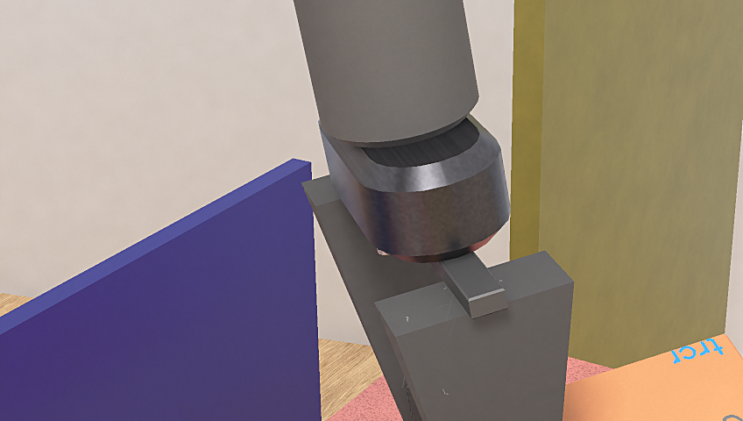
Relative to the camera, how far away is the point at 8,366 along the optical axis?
1.001m

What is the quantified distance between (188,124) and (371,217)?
8.341 ft

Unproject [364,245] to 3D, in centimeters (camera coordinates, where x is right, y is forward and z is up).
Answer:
(-0.2, 44.2, -1.1)

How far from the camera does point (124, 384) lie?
1.116m

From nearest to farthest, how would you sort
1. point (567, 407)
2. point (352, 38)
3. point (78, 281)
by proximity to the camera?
point (352, 38)
point (567, 407)
point (78, 281)

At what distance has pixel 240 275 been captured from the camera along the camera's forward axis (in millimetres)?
1222

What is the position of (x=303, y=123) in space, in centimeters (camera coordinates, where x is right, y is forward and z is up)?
(-13.2, 279.6, 17.0)

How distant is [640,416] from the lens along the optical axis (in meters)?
0.433

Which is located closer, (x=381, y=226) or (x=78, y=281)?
(x=381, y=226)

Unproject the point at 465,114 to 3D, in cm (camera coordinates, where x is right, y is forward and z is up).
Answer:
(2.5, 37.7, 2.5)

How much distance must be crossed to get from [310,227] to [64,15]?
5.648 feet

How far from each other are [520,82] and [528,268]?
108.2 cm

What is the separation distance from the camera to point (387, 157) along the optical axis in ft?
1.213

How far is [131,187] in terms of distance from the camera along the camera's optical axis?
298.3 centimetres

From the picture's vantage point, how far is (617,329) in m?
1.750

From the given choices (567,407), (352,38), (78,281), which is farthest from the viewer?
(78,281)

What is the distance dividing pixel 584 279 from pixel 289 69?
1254 millimetres

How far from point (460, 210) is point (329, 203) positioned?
79 mm

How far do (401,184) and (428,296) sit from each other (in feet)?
0.101

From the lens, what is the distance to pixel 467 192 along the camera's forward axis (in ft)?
1.186

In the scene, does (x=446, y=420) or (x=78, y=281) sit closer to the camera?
(x=446, y=420)

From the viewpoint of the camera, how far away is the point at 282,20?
272.7 centimetres

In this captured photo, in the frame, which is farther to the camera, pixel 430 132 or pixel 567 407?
pixel 567 407
